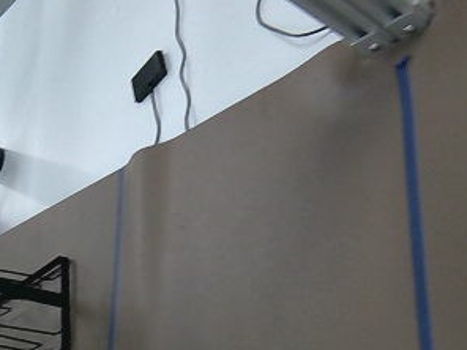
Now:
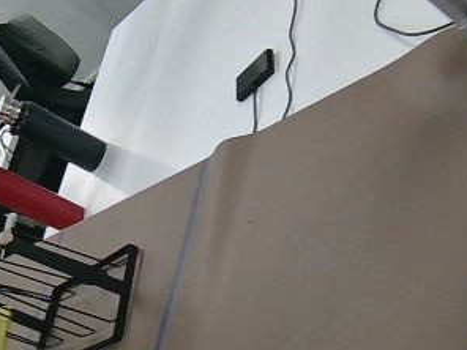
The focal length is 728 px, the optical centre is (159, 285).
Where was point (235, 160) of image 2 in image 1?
[154, 169]
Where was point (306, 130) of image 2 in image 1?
[219, 138]
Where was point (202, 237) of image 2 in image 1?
[135, 245]
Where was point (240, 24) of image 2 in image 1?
[124, 23]
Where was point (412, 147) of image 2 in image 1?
[324, 152]
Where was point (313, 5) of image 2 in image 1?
[195, 4]
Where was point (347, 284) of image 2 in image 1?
[286, 282]
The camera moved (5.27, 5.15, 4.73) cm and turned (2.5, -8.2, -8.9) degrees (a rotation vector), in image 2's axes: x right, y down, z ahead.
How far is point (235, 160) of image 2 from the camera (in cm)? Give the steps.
Same point in image 1: (154, 169)
Lens distortion: small
Without the rotation = (154, 169) rotated by (-2.5, 8.2, 8.9) degrees = (274, 209)
Parallax in y = 209 - 160 = 49 px
Pixels from centre = 209 - 285 = -76 px
Depth = (focal length · move down - pixels from centre · move ahead) / parallax = (728 · 5.15 - (-76) · 4.73) / 49 = (3749.2 - (-359.48)) / 49 = 4108.68 / 49 = 83.9 cm
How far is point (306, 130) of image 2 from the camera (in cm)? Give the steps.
Same point in image 1: (219, 138)
Lens distortion: small
Without the rotation = (219, 138) rotated by (-2.5, 8.2, 8.9) degrees = (345, 187)
Parallax in y = 187 - 130 = 57 px
Pixels from centre = 187 - 285 = -98 px
Depth = (focal length · move down - pixels from centre · move ahead) / parallax = (728 · 5.15 - (-98) · 4.73) / 57 = (3749.2 - (-463.54)) / 57 = 4212.74 / 57 = 73.9 cm
